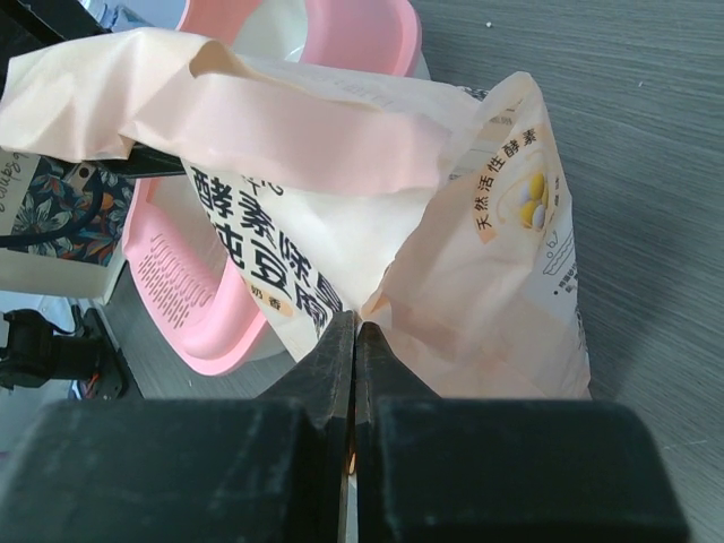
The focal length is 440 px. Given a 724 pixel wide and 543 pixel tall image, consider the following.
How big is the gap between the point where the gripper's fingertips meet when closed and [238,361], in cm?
23.0

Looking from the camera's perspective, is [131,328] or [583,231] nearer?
[583,231]

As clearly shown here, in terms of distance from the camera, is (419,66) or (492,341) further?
(419,66)

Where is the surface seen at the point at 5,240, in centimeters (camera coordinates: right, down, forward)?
(-47.4, -4.1, 57.9)

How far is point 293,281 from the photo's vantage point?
0.168m

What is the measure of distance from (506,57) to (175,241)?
0.359m

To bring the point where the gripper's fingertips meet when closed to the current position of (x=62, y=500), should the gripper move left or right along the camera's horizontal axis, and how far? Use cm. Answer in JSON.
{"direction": "left", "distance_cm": 1.8}

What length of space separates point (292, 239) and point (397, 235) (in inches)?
1.71

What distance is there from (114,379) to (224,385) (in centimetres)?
23.0

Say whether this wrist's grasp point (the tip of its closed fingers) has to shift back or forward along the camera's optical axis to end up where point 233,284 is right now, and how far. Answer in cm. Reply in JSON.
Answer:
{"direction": "forward", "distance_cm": 18.7}

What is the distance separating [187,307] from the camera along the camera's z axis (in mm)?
398

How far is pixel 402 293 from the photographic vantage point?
0.135 meters

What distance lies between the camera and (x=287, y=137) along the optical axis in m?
0.127

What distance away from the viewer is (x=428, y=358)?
143mm

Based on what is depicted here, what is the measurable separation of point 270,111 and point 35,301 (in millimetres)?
954

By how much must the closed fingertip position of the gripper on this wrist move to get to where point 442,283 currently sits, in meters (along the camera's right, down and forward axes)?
(0.028, -0.014, -0.011)

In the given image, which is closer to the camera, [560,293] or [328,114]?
[328,114]

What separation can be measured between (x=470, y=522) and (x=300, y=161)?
0.369 ft

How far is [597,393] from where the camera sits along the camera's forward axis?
269mm

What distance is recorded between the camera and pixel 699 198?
0.857ft

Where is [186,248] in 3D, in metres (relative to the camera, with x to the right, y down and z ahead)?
(-0.182, -0.023, 0.453)

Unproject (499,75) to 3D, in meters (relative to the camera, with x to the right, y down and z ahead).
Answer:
(0.112, -0.162, 0.364)

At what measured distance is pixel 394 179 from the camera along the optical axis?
12.2 centimetres

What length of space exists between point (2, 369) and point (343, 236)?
60.8cm

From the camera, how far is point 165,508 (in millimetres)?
30

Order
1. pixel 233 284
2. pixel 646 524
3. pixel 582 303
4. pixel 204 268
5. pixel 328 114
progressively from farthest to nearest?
pixel 204 268
pixel 233 284
pixel 582 303
pixel 328 114
pixel 646 524

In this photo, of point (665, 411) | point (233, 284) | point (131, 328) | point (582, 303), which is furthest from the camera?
point (131, 328)
